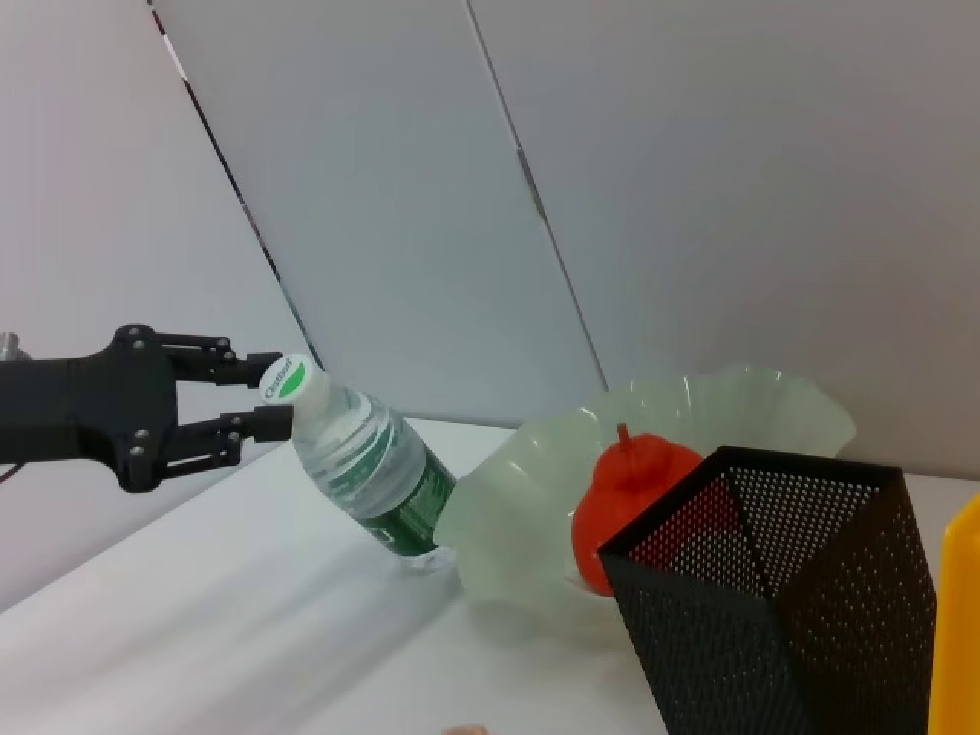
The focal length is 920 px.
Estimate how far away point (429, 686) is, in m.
0.47
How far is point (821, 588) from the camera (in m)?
0.27
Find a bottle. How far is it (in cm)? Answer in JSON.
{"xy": [359, 450], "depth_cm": 47.9}
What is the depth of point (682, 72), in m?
0.48
